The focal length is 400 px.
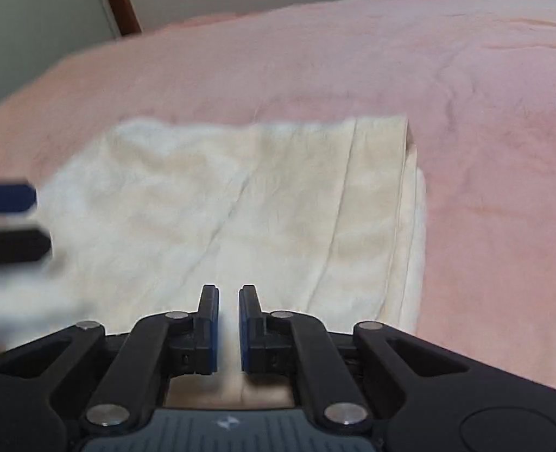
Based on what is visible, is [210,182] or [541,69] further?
[541,69]

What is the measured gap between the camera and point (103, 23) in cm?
143.1

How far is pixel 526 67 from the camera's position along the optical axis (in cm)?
34.5

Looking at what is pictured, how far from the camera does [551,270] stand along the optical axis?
178 mm

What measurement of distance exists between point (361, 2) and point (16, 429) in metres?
0.74

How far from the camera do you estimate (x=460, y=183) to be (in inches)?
9.63

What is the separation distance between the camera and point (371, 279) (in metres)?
0.16

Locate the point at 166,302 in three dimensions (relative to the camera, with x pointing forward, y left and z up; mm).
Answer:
(169, 47, -34)

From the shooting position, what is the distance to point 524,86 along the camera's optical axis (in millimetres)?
317

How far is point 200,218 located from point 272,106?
21.3 cm

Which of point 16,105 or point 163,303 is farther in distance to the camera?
point 16,105

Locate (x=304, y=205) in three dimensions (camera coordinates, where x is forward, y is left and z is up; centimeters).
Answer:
(19.5, -1.3, 1.0)

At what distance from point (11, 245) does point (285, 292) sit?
14.9cm

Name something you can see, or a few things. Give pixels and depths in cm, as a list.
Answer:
- pink blanket (503, 97): 31.0 cm

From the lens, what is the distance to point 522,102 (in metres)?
0.30

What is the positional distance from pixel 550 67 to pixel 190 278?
41.6cm

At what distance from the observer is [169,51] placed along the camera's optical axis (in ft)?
2.01
